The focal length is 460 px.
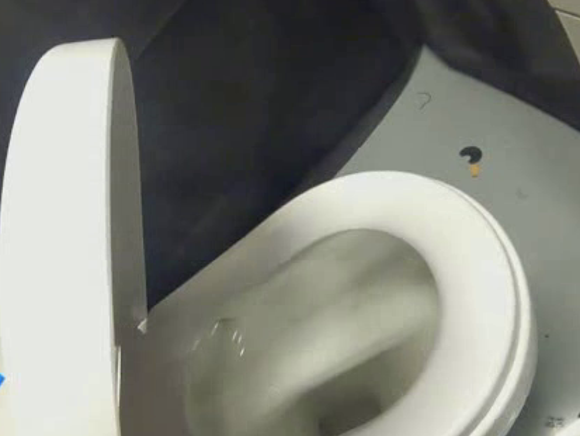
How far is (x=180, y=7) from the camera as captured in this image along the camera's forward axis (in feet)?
2.98

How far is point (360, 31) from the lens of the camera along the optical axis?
1075 mm

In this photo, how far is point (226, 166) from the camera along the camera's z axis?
3.755 ft

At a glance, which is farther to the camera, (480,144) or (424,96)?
(424,96)

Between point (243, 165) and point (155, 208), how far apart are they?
10.19 inches

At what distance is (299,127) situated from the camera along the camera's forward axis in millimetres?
1155

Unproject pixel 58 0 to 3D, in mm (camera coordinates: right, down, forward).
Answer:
(-444, -563, 809)

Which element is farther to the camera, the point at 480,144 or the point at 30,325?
the point at 480,144

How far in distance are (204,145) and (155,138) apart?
0.397ft

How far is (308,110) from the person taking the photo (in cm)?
113.7

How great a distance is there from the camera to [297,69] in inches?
42.21

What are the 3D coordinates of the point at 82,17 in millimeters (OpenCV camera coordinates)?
(-403, -517, 846)

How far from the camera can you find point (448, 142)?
905 mm

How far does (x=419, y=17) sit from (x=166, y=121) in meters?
0.69

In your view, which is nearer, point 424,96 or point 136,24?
point 136,24

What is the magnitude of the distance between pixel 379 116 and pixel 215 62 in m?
0.47

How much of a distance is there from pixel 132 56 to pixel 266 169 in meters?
0.46

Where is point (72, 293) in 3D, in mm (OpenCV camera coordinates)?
(-65, 26, 125)

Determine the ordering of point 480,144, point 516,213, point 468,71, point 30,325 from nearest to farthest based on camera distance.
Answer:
1. point 30,325
2. point 516,213
3. point 480,144
4. point 468,71

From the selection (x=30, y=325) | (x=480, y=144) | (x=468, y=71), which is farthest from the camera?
(x=468, y=71)

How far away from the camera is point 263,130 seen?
112.6cm

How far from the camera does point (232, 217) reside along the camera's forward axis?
1.24 m

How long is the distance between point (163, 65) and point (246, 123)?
0.832 ft
